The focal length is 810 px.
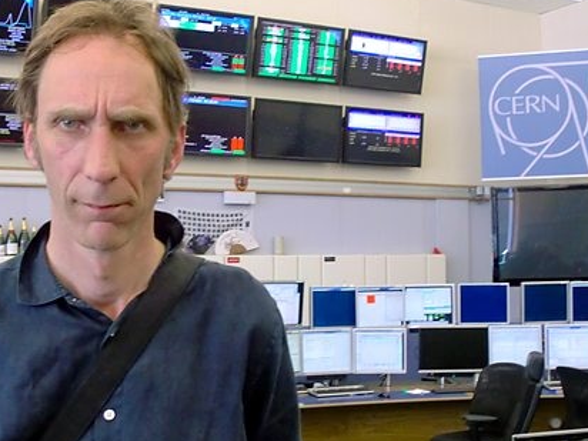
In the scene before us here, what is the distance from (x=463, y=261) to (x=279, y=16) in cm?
288

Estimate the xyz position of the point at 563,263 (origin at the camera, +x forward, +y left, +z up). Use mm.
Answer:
(6848, -2241, -356)

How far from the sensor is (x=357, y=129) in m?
7.04

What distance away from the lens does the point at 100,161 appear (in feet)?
3.30

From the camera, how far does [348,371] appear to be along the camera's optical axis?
5.53m

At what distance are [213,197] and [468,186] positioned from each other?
2.64 m

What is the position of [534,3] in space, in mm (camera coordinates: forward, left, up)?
(8029, -2361, 2134)

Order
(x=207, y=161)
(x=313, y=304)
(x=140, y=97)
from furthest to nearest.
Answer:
1. (x=207, y=161)
2. (x=313, y=304)
3. (x=140, y=97)

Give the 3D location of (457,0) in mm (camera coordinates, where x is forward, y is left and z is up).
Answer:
(7934, -1592, 2145)

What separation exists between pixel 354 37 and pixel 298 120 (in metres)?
0.90

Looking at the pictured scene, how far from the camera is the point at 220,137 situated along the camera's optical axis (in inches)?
256

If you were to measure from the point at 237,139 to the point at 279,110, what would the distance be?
17.4 inches

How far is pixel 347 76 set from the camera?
7012mm

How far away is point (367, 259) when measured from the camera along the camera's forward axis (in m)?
7.05

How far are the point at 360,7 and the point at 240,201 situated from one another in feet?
7.19

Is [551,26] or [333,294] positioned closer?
[333,294]

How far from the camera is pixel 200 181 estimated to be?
6.54 m

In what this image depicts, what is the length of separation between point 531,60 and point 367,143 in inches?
65.3

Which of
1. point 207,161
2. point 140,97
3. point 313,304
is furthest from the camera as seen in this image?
point 207,161

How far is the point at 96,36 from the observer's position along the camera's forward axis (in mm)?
1071

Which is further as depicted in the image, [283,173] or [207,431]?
[283,173]

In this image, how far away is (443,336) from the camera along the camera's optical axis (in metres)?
5.71

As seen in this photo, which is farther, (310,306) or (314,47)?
(314,47)
